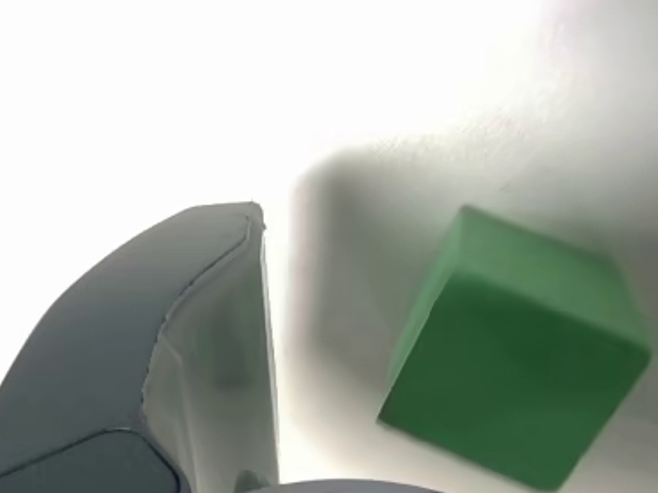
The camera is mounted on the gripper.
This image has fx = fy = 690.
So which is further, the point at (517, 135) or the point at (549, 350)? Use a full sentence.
From the camera's viewpoint, the farther of the point at (517, 135) and the point at (549, 350) is the point at (517, 135).
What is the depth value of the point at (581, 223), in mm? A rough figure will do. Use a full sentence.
The distance from the camera to the point at (581, 223) is 155 mm.
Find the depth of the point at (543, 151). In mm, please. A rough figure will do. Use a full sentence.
The z-distance from the camera to the point at (543, 151) is 151 mm.
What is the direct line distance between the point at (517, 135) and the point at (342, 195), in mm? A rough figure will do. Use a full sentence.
The real-world distance between the point at (517, 135) and the point at (342, 195) is approximately 40 mm.
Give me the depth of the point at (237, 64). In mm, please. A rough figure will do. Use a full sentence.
Looking through the camera, the point at (237, 64) is about 160 mm away.
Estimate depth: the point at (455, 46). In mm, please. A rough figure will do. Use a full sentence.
From the viewpoint of this photo, the point at (455, 46) is 147 mm away.
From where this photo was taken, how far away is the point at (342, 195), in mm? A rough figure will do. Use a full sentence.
The z-distance from the camera to the point at (342, 195) is 163 mm.
